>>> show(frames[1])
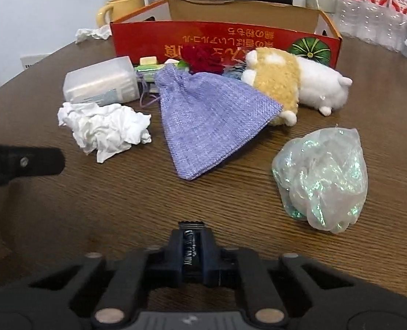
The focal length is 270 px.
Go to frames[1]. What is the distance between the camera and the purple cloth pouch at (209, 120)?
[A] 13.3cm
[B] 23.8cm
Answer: [B] 23.8cm
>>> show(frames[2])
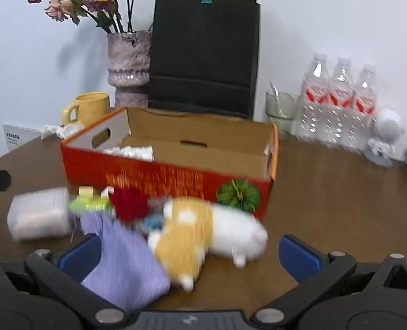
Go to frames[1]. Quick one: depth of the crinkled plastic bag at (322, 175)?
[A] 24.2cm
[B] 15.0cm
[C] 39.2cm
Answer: [B] 15.0cm
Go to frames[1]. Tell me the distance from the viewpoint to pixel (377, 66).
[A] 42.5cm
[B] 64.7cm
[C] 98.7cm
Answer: [A] 42.5cm
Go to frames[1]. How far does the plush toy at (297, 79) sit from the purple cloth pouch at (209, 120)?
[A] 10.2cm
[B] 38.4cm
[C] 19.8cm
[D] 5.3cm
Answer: [A] 10.2cm
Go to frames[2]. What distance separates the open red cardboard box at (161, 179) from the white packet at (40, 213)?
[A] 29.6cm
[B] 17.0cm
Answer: [B] 17.0cm
